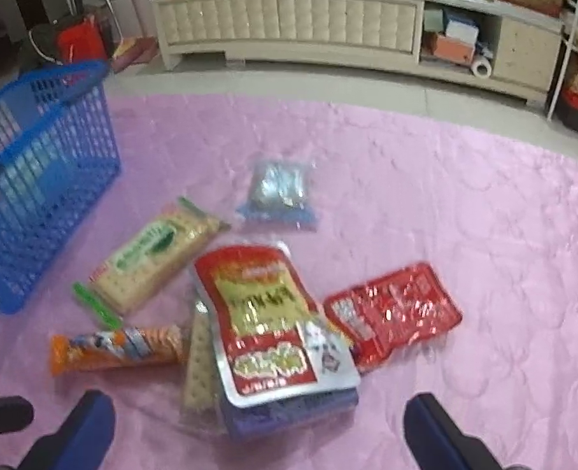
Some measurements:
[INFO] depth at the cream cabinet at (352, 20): 136 cm
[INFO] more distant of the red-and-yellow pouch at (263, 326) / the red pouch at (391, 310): the red pouch
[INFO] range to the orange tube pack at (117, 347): 23 cm
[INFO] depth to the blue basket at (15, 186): 25 cm
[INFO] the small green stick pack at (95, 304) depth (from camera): 28 cm
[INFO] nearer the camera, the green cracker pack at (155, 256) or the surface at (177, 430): the surface at (177, 430)
